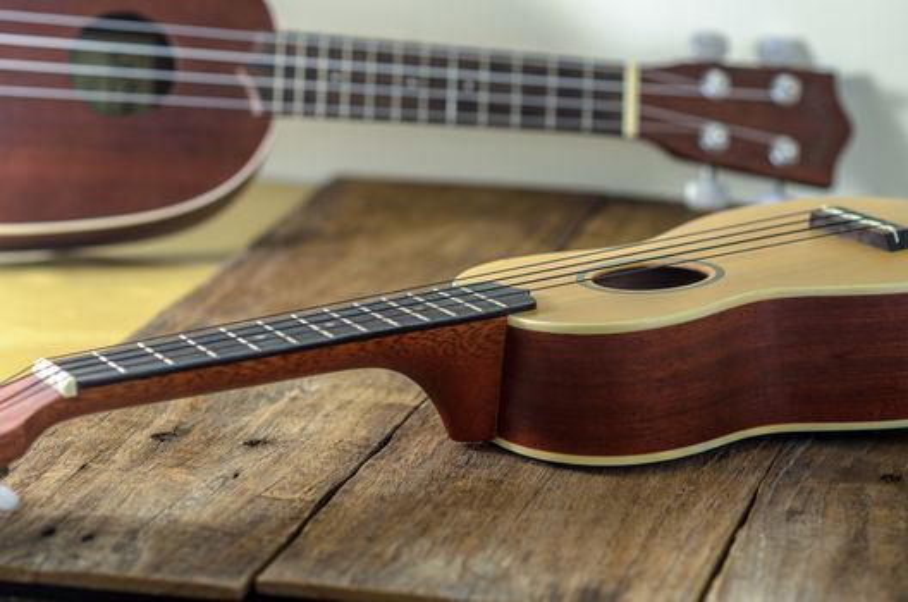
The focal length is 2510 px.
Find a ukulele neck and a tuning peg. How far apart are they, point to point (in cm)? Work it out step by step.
Ukulele neck: at (281, 337), depth ≈ 91.8 cm
Tuning peg: at (783, 52), depth ≈ 128.0 cm
Gap in the image plane ≈ 27.0 cm
Depth gap = 128.0 − 91.8 = 36.2 cm
Total distance = √(gap in the image plane² + depth gap²) = √(27.0² + 36.2²) = 45.2 cm
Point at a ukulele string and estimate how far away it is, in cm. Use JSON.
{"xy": [398, 310], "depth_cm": 95.0}
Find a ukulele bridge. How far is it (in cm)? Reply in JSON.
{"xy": [860, 227], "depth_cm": 103.8}
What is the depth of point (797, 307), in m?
0.974
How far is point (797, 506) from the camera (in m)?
0.936
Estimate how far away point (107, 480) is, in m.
0.945
